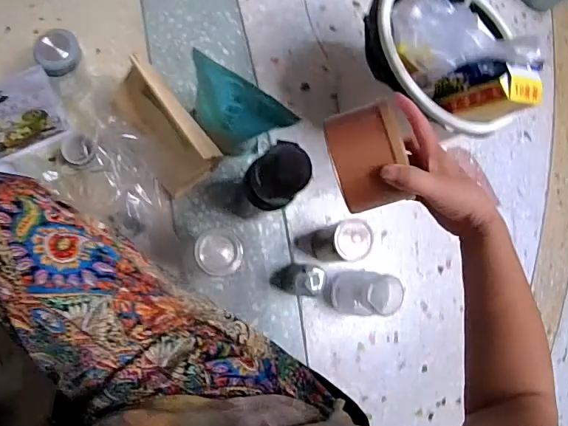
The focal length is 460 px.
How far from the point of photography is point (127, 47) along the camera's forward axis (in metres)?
0.779

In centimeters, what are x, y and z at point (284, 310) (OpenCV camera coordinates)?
(0.5, 17.3, 80.3)

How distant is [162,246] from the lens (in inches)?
28.90

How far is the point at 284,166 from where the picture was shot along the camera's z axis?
0.576 metres

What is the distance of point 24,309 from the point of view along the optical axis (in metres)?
0.319

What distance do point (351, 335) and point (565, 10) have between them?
1.217 metres

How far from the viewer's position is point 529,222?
3.201 feet

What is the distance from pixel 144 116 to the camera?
675 millimetres

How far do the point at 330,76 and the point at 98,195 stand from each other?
0.502 metres

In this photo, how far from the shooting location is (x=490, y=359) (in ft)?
1.102

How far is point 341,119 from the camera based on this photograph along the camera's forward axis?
1.401 ft

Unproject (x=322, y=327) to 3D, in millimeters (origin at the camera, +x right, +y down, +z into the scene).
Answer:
(75, 209, 820)

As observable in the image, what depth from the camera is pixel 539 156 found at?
40.32 inches

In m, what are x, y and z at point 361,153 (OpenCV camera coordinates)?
(0.071, -0.053, 0.408)
